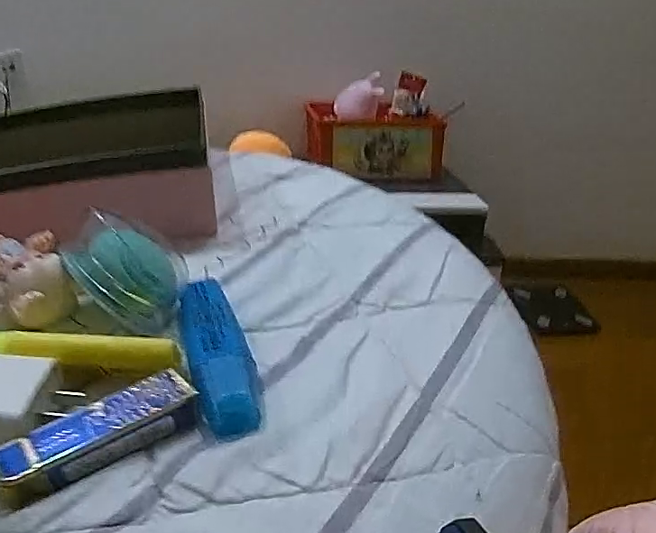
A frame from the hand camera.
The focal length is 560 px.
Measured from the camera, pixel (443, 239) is 1.1ft away.
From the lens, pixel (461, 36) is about 4.8ft away.
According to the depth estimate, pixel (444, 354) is 0.8ft from the camera.
